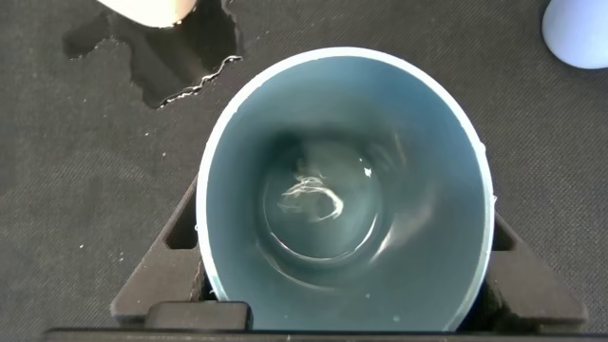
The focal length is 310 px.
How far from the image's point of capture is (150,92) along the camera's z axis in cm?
19.5

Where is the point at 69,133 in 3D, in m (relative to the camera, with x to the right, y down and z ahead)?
(-0.148, -0.024, 0.197)

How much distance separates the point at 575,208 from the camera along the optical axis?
16.6 centimetres

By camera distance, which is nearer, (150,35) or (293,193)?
(293,193)

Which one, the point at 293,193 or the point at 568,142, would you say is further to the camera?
the point at 568,142

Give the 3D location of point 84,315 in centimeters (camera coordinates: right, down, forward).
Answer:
(-12.9, 8.8, 18.3)

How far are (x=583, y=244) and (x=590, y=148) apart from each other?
0.053 meters

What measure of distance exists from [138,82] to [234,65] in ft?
0.210

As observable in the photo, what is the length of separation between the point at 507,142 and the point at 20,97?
1.008ft

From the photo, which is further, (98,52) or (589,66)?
(98,52)

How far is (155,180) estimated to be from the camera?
18.8 centimetres

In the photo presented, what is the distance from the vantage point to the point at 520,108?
17.4 cm

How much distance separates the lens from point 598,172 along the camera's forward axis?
0.167 metres

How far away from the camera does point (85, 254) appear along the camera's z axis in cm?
18.7

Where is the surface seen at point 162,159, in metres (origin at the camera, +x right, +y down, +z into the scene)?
(-0.084, -0.007, 0.190)

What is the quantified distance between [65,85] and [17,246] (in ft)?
0.352

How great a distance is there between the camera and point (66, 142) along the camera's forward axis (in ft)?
0.644

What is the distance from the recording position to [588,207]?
0.165 meters

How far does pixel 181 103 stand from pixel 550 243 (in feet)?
0.745

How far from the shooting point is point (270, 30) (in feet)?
0.628

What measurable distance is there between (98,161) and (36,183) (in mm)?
44
